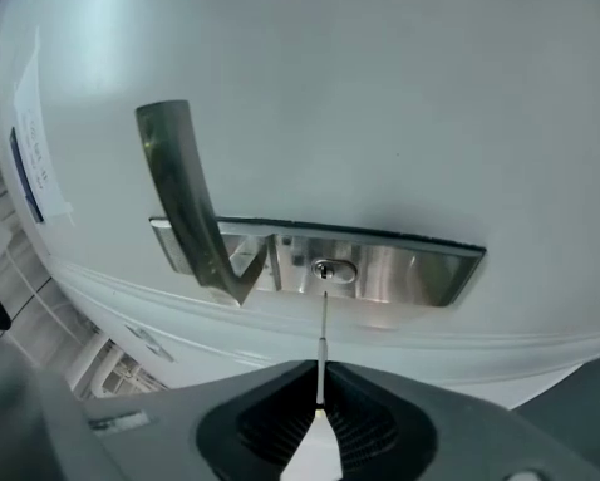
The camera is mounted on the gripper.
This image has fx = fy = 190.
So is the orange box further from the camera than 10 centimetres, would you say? not in frame
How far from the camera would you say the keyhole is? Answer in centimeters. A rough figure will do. 15
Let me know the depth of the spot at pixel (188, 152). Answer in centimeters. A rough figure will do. 8
